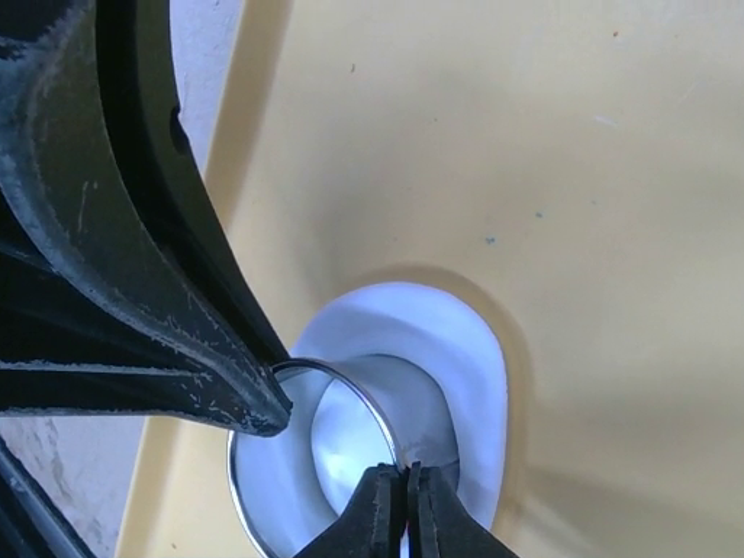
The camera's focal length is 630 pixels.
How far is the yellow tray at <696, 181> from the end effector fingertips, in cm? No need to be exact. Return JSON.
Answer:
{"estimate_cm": 9}
